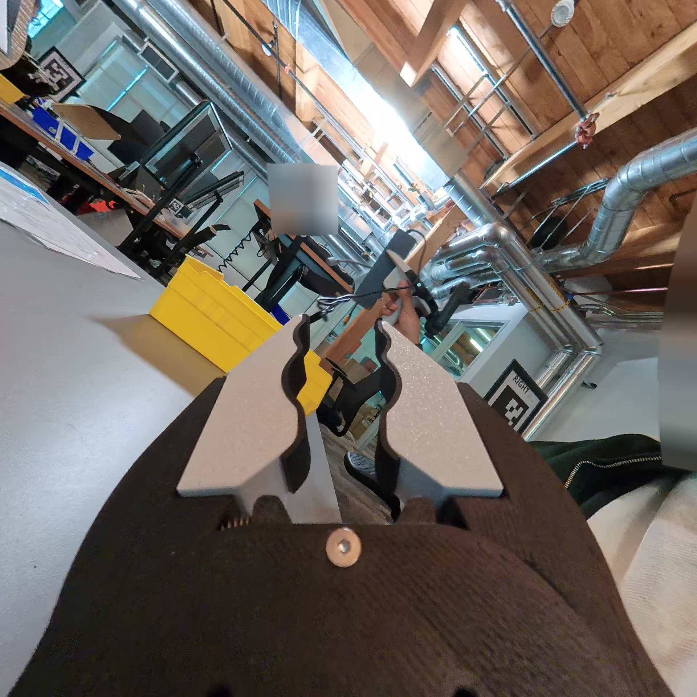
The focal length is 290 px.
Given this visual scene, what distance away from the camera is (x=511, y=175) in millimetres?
2627

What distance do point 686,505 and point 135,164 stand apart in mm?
5010

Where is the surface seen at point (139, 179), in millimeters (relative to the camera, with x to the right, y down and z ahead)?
(-2137, -1729, 2992)

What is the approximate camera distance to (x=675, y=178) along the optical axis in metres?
1.53

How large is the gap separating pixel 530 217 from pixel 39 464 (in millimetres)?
4084

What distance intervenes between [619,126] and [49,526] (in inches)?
133.11

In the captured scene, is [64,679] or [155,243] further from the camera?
[155,243]

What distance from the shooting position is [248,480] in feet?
0.21

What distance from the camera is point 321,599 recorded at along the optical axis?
0.145 ft

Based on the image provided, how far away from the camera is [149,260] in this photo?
3542 millimetres

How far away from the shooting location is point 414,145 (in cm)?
246.1

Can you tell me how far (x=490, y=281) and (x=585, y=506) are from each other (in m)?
3.57

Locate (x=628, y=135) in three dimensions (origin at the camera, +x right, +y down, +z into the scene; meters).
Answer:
(2.061, -1.566, 2.154)

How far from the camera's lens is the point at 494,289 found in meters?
4.07

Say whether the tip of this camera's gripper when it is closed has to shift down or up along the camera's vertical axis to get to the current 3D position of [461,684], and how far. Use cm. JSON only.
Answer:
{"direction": "down", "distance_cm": 5.7}

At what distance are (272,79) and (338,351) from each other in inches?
187.20

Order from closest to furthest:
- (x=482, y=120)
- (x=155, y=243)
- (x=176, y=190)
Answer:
1. (x=176, y=190)
2. (x=482, y=120)
3. (x=155, y=243)

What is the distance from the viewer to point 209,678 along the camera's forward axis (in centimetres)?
3.8

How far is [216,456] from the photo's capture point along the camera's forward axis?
0.07 metres

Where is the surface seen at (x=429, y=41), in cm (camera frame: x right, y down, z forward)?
(61.4, -230.9, 220.2)

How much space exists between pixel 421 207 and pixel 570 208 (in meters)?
1.44

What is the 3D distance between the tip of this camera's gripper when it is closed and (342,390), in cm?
190.0

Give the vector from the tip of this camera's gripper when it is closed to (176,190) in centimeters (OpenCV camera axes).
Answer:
(-65.1, -58.7, 95.6)

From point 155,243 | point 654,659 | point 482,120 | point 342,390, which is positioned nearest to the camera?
point 654,659

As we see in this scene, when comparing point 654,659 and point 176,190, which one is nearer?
point 654,659

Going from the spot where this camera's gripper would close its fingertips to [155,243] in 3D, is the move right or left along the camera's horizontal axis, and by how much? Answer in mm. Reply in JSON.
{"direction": "left", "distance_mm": 2135}
